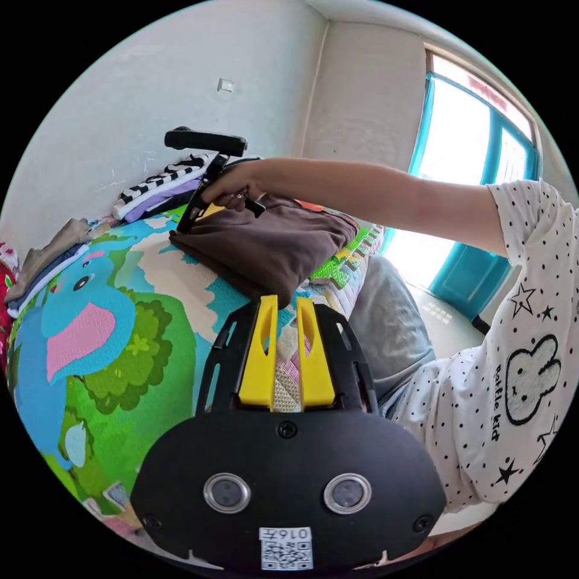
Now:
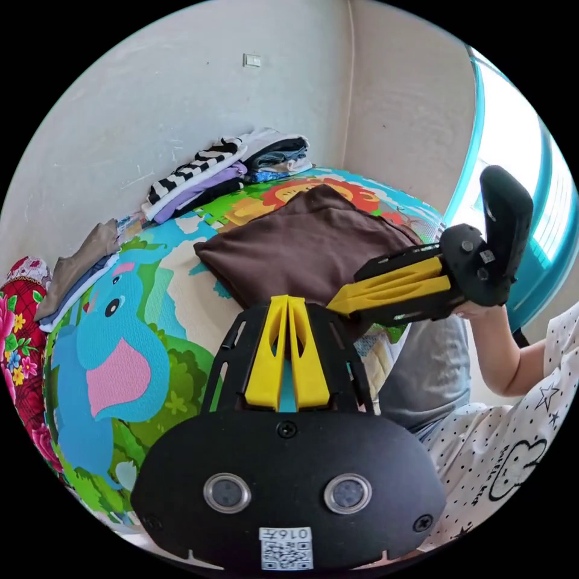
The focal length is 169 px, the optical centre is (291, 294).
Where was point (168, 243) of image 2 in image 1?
[138, 236]
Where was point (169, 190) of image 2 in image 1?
[142, 192]
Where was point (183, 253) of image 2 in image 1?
[153, 240]
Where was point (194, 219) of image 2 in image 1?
[162, 219]
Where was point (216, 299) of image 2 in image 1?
[184, 265]
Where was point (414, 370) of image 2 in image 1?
[372, 340]
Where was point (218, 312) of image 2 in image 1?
[185, 273]
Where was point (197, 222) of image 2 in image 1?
[165, 221]
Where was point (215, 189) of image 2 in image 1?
[182, 196]
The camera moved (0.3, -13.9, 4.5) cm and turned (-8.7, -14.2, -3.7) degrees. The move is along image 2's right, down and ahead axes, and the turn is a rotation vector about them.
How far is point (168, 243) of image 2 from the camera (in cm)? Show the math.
Match in image 1: (138, 236)
Lens distortion: too large to triangulate
Depth ≈ 45.1 cm
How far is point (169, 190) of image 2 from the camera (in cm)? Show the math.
Match in image 1: (142, 192)
Lens distortion: too large to triangulate
Depth ≈ 50.8 cm
